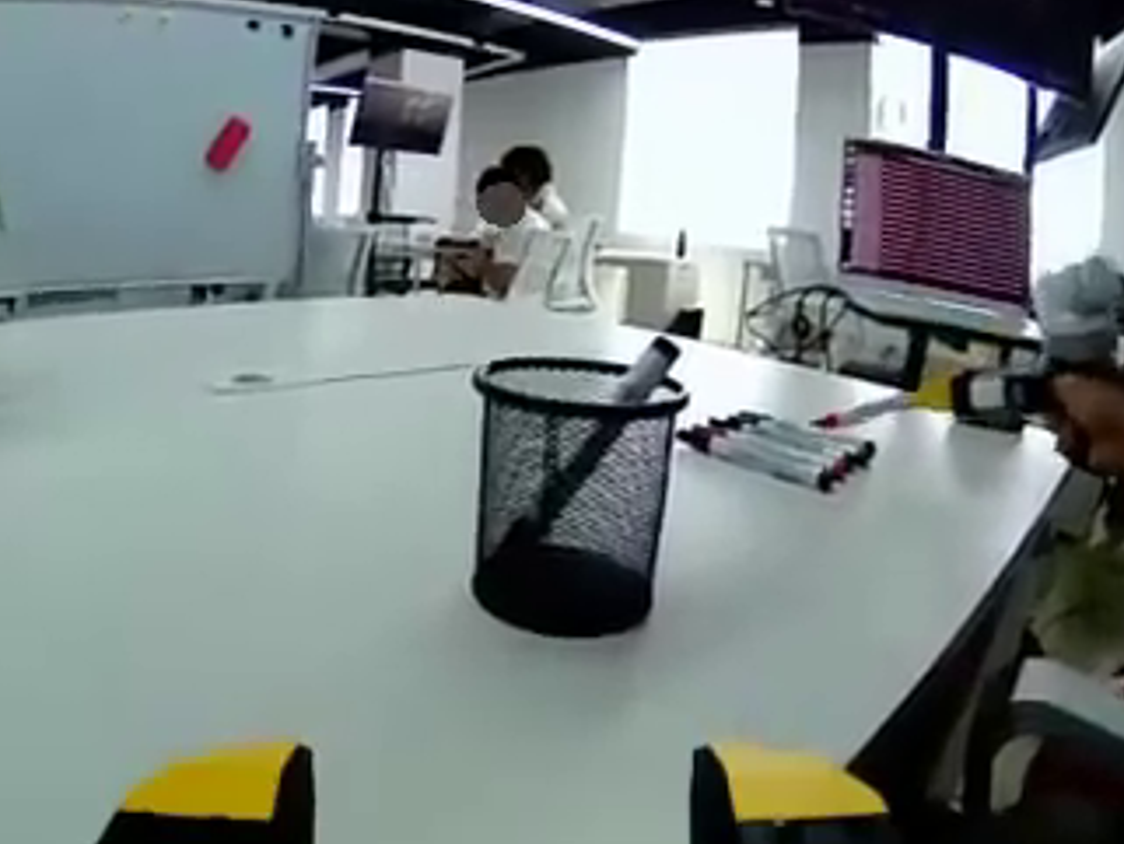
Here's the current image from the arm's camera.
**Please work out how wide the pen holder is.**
Probably around 7.4 centimeters.

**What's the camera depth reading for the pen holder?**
27.5 centimeters.

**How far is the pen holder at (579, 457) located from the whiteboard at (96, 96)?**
About 136.2 centimeters.

